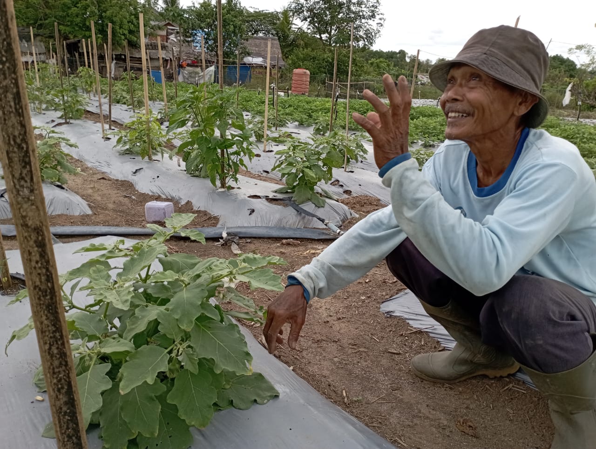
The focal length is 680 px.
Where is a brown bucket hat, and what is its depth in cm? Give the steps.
Pixel: (504, 63)
Opposite edges: (462, 49), (544, 76)
Size in pixels = √((544 - 462)² + (76 - 49)²) = 86 px
Real size ≈ 22.5 cm
Distance from the camera = focal length × real size / size in pixels = 680 × 22.5 / 86 = 177.9 cm
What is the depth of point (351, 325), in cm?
239.7
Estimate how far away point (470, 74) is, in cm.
177.9
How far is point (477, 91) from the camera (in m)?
1.766
